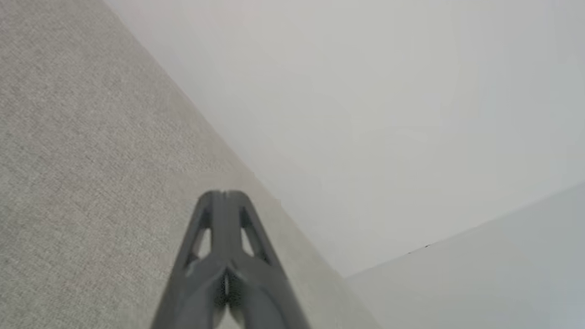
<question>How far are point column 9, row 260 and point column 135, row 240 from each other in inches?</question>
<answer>About 3.3 inches.</answer>
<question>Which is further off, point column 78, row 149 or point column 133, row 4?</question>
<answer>Point column 133, row 4.</answer>
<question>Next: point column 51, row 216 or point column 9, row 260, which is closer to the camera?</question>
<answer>Point column 9, row 260.</answer>
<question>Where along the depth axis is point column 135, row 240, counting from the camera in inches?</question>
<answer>About 10.0 inches.</answer>
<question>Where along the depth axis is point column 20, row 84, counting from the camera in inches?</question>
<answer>About 9.1 inches.</answer>
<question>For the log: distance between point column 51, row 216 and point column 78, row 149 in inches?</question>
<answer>About 2.2 inches.</answer>
